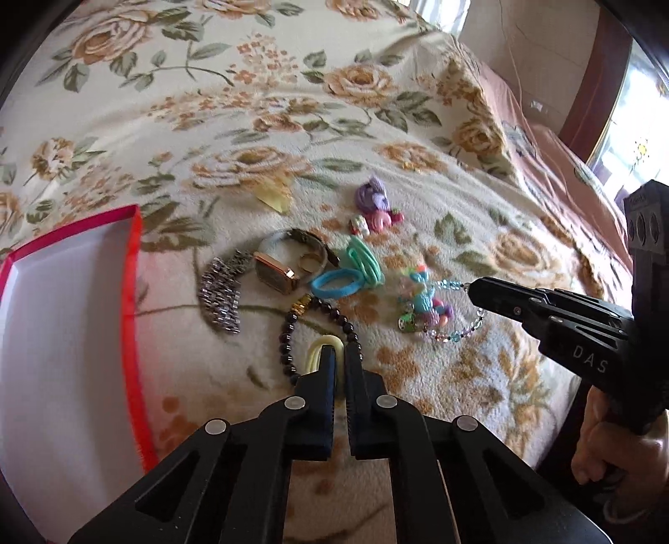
Point (330, 242) sits 23 centimetres from the camera.
The camera is separated from point (376, 180) by 27 centimetres.
Along the camera's viewing axis, point (428, 368) is 16 centimetres out.
Point (378, 409) has a depth from the camera of 8 centimetres.
Of point (470, 200) and point (542, 273), the one with the larger depth is point (470, 200).
